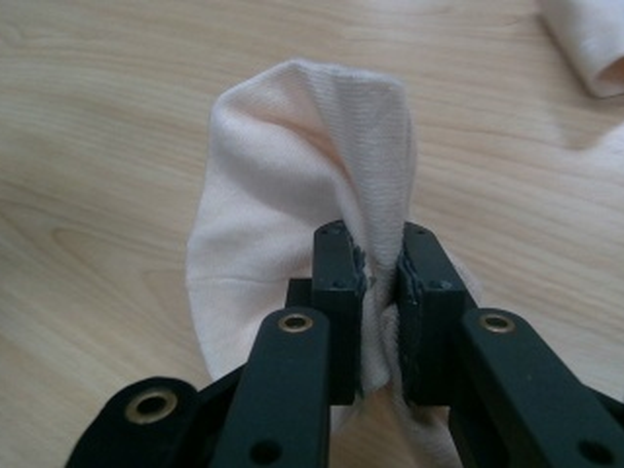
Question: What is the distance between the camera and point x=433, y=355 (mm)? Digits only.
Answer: 75

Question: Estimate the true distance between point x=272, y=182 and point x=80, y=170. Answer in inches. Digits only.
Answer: 7.0

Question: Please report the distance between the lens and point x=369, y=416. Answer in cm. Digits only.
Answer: 12.7

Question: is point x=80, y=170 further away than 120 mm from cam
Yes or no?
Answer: Yes

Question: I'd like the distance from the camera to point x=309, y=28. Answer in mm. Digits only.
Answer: 266

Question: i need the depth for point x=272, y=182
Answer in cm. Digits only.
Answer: 8.7

